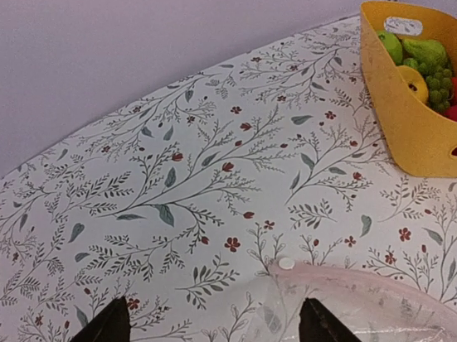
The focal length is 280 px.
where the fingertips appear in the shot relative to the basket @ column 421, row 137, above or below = below
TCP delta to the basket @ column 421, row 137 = right by 22.6cm, then up by 1.2cm, then forward by 18.0cm
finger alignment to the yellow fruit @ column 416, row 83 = right by 27.7cm, then up by 6.4cm
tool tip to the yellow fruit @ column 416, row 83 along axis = 26.7cm
